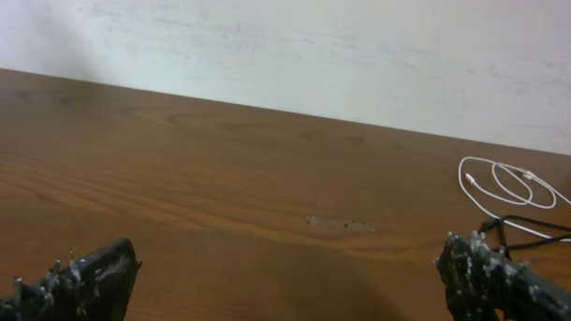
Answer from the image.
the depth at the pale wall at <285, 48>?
558 millimetres
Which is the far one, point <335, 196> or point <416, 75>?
point <416, 75>
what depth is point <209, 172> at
412 millimetres
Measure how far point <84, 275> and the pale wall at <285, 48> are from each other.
543 millimetres
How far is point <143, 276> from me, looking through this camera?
269 millimetres
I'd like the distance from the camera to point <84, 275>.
71 millimetres
